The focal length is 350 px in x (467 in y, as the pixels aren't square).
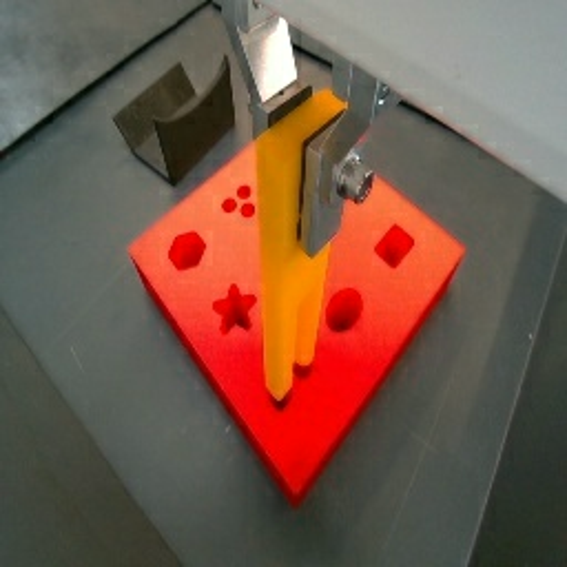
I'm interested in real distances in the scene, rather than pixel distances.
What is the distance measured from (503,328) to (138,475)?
35.6 cm

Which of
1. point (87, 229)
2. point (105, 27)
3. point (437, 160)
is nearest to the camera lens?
point (87, 229)

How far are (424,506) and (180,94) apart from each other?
48.1 centimetres

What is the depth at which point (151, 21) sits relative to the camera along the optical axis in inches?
23.08

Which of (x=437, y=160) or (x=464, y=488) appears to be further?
(x=437, y=160)

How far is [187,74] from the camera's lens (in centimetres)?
54.9

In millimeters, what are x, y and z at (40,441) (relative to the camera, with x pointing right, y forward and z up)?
(-187, 272, -93)

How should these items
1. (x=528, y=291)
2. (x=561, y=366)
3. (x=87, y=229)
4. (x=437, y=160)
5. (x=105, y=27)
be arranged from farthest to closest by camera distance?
(x=105, y=27) > (x=437, y=160) > (x=87, y=229) > (x=528, y=291) > (x=561, y=366)

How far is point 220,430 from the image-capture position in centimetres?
30.5

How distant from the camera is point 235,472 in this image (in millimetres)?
290

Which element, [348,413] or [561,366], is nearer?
[348,413]

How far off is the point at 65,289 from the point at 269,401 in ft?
0.84

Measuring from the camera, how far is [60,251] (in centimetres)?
39.8

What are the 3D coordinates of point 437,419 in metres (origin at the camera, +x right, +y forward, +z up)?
(0.141, 0.304, -0.089)

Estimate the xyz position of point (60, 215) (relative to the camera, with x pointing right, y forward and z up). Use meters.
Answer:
(-0.266, 0.423, 0.064)

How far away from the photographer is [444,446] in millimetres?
294

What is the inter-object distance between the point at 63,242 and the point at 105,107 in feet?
0.65

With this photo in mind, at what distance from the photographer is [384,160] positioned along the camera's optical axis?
0.45 metres

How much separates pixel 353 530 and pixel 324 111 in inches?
9.53

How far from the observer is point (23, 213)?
42.7 cm

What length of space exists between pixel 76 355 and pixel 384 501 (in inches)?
11.89

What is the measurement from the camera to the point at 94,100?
0.53 m

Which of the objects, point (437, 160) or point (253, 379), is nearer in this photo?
point (253, 379)
